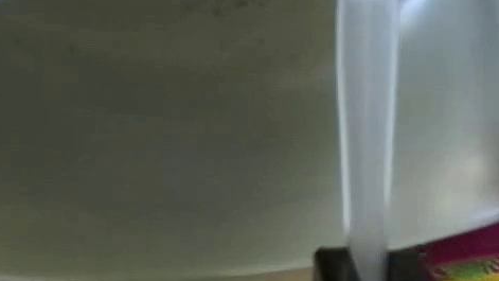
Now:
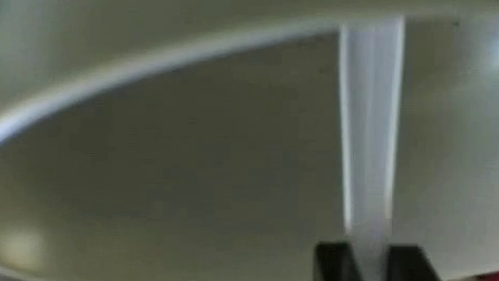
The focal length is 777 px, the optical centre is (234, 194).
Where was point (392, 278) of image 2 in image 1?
on the gripper
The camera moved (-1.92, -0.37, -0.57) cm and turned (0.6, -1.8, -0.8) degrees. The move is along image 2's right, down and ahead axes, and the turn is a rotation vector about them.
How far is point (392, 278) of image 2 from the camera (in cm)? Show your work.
Match in image 1: it moves with the camera, so can't triangulate
Depth by eye ≈ 15.3 cm
